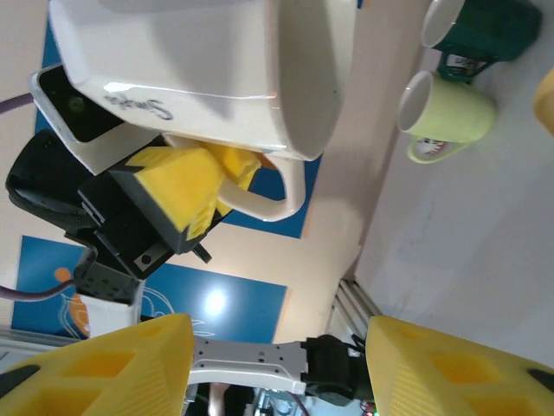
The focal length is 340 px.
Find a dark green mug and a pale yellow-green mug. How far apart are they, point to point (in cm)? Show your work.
Dark green mug: at (489, 26), depth ≈ 38.7 cm
Pale yellow-green mug: at (450, 113), depth ≈ 42.4 cm
Offset in the image plane ≈ 9.3 cm
Depth offset = 42.4 - 38.7 = 3.7 cm
Total distance = sqrt(offset in the image plane^2 + depth offset^2) = sqrt(9.3^2 + 3.7^2) = 10.0 cm
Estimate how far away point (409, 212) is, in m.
0.600
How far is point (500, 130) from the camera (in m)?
0.428
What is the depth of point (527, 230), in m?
0.359
